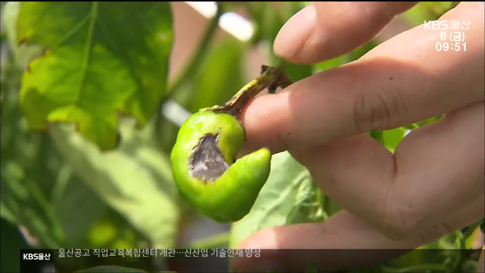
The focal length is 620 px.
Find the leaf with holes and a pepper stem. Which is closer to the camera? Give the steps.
Leaf with holes: at (282, 200), depth ≈ 19.7 cm
Pepper stem: at (255, 88), depth ≈ 14.8 cm
Compare the depths: 14.8 < 19.7
Closer to the camera: pepper stem
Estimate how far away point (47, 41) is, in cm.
20.9
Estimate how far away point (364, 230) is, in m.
0.172
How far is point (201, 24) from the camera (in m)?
0.272
